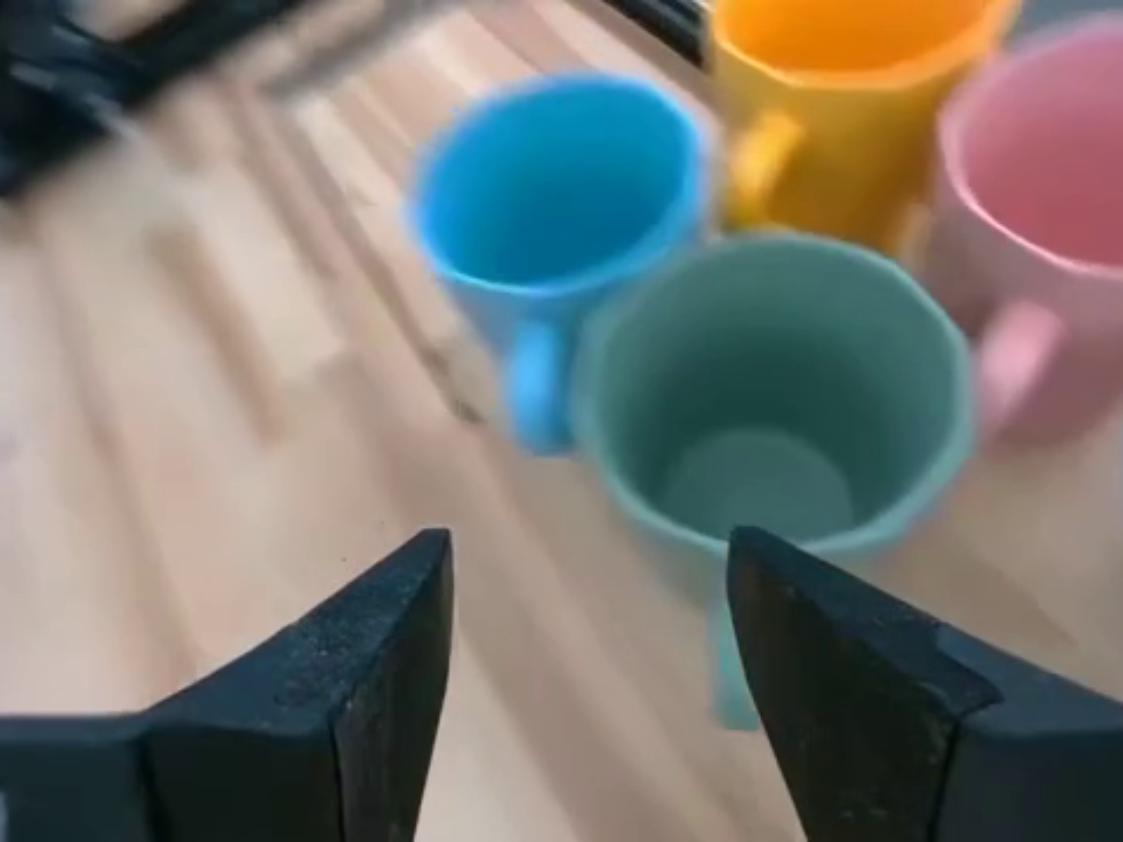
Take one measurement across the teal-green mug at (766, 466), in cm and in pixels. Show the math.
True size ≈ 8.1 cm
Endpoints: (645, 530), (967, 362)
Apparent size = sqrt((967 - 645)^2 + (530 - 362)^2) = 363 px
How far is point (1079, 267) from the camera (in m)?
0.172
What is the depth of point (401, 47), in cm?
50.9
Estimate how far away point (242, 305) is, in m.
0.430
